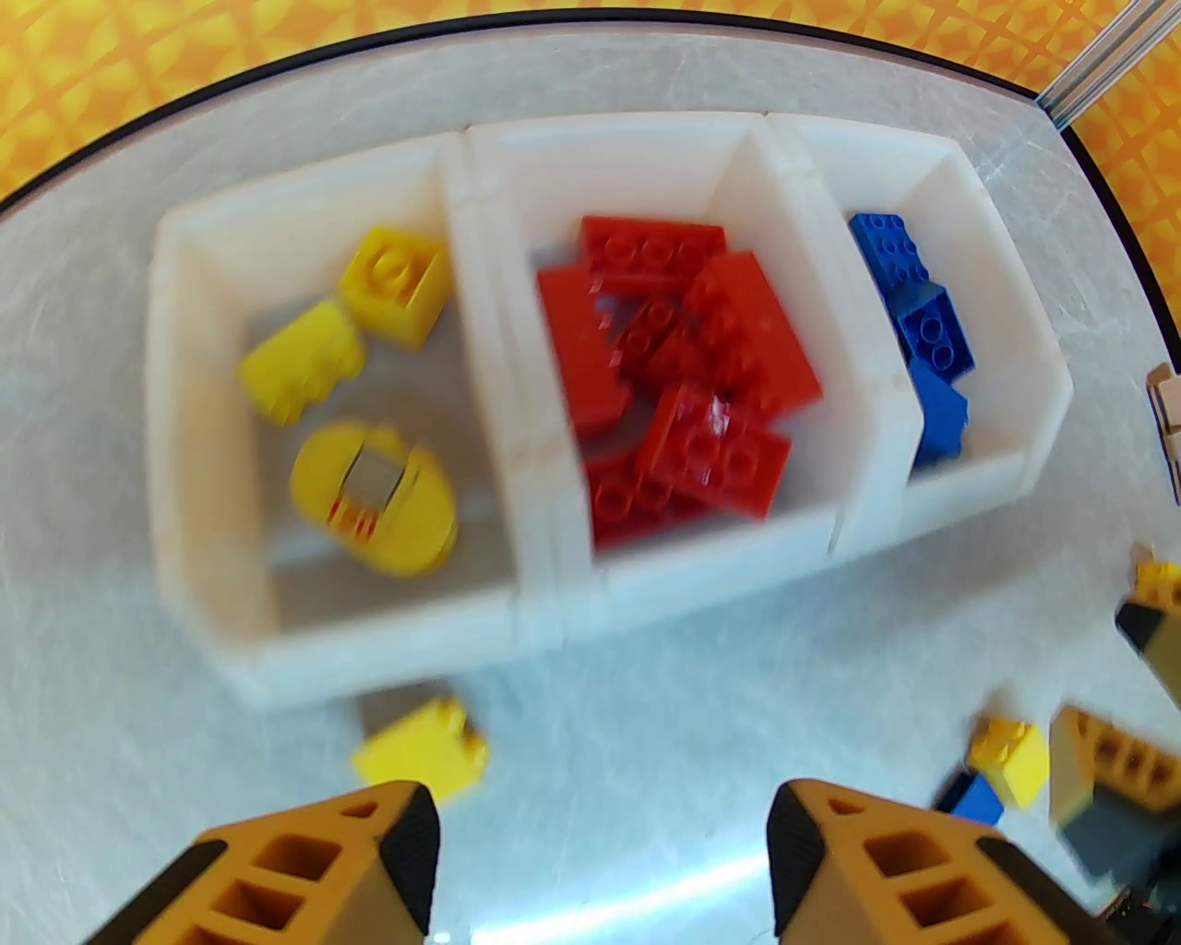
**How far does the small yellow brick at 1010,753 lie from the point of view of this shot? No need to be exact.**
0.23 m

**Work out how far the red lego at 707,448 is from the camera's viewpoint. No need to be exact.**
0.21 m

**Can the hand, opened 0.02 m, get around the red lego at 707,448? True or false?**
False

